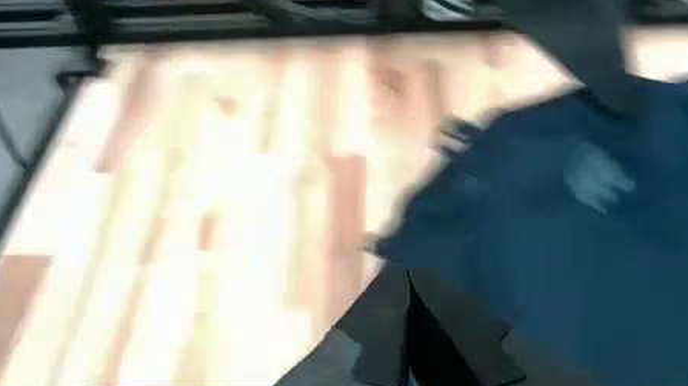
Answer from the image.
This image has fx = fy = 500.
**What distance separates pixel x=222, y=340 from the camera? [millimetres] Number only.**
374

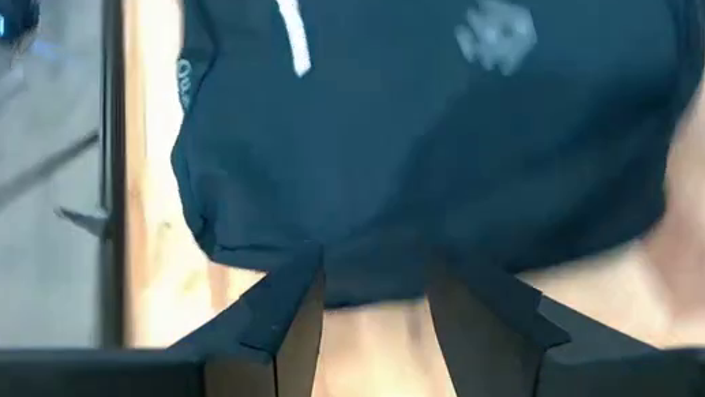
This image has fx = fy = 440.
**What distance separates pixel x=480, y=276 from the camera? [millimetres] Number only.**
84

